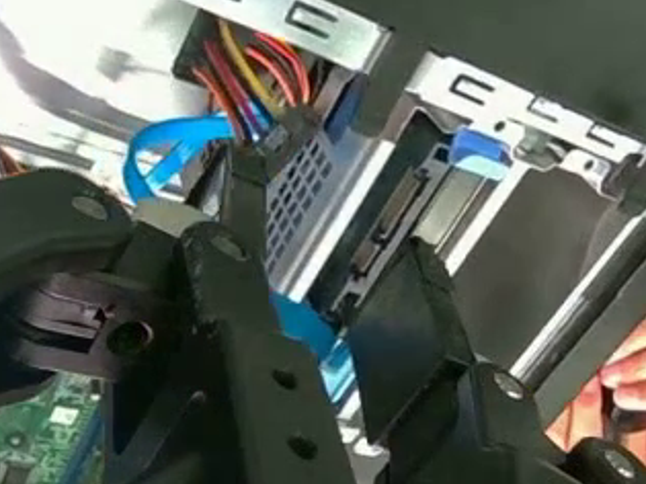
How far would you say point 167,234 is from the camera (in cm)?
12.5

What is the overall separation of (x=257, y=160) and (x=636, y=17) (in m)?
0.107

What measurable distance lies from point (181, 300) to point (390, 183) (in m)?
0.138

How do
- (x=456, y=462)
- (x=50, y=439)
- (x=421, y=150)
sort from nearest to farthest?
(x=456, y=462) < (x=421, y=150) < (x=50, y=439)

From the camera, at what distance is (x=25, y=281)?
99 millimetres

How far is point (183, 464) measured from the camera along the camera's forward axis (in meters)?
0.083

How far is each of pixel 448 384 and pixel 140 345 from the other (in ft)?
0.159

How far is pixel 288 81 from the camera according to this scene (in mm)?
266

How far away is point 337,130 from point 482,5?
0.082m

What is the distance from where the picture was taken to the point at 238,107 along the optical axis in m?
0.195

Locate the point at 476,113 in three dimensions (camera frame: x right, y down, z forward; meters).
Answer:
(0.039, -0.032, 0.210)

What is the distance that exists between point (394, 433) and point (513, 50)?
4.13 inches

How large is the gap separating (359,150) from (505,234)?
102 millimetres

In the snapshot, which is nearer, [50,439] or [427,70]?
[427,70]

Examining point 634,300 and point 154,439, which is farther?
point 634,300

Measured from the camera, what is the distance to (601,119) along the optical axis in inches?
8.56

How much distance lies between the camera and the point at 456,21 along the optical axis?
18.8cm

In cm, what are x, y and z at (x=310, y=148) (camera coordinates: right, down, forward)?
(-0.4, -3.1, 27.5)

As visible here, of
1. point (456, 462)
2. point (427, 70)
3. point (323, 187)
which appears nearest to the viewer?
point (456, 462)

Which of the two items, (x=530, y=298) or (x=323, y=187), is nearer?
(x=323, y=187)

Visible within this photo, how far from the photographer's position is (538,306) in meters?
0.299

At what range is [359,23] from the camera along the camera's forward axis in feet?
0.609

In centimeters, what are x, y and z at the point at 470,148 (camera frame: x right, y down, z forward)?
(4.0, -2.5, 22.8)
